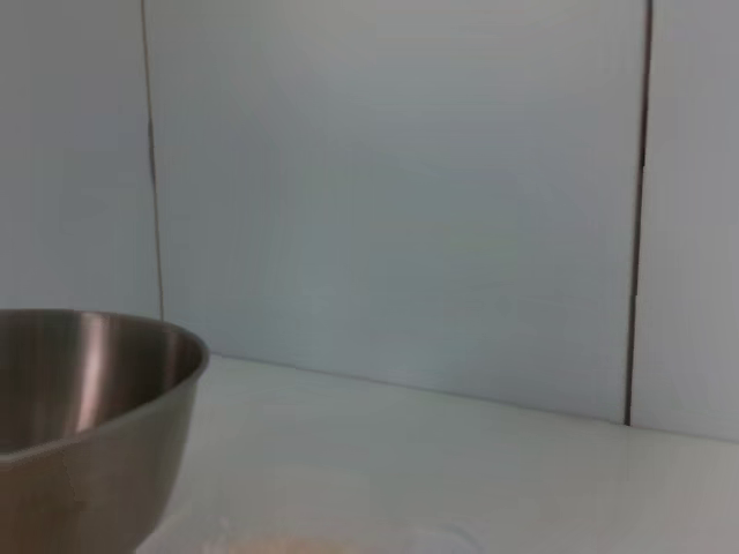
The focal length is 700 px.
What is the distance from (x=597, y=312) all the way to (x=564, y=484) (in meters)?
0.123

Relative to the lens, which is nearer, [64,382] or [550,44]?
[64,382]

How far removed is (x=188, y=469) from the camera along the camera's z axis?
41.7cm

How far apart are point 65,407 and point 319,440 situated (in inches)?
6.33

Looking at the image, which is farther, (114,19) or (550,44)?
(114,19)

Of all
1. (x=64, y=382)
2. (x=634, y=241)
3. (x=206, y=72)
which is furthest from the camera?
(x=206, y=72)

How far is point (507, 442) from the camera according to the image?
443 mm

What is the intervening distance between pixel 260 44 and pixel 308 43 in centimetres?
4.5

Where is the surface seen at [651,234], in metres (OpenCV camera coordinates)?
(0.170, -0.027, 0.435)

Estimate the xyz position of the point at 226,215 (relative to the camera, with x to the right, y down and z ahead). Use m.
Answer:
(-0.126, -0.053, 0.587)

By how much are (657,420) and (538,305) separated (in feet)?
0.343

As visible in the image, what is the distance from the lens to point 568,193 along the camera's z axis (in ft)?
1.494

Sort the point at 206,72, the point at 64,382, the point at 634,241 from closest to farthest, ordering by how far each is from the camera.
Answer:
the point at 64,382
the point at 634,241
the point at 206,72

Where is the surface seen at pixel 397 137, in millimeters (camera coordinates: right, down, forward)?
(15, -101, 503)

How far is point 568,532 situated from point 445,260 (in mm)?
216

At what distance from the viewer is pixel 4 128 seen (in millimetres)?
693

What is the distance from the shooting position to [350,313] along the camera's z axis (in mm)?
549

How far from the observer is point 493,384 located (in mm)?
504

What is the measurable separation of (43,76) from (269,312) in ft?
1.044

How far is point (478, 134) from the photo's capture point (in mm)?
475

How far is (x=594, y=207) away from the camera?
450mm

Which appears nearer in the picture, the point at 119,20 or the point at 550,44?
the point at 550,44

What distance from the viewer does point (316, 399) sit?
0.515m
